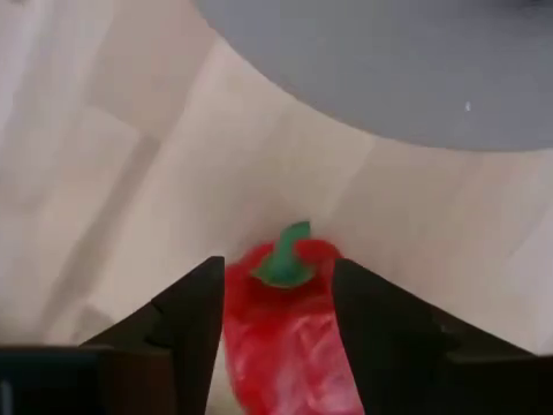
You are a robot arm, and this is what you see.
Checking: how far is the spot at column 531, row 289 from my camera right now?
A. 10.1 cm
B. 4.7 cm
C. 47.6 cm
D. 22.0 cm
=> D
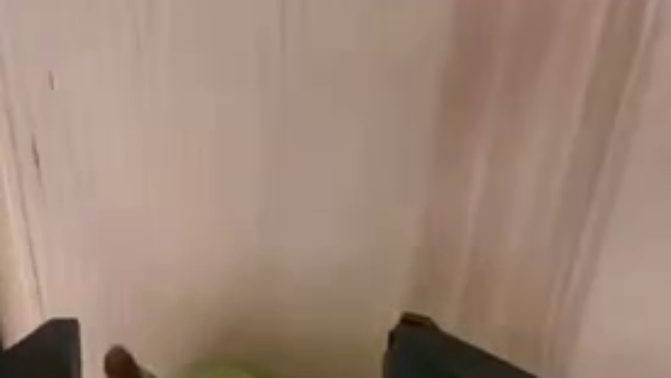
Checking: how far is the spot at column 218, row 6 from my camera right now?
A. 38.9 cm
B. 10.0 cm
C. 19.7 cm
=> B
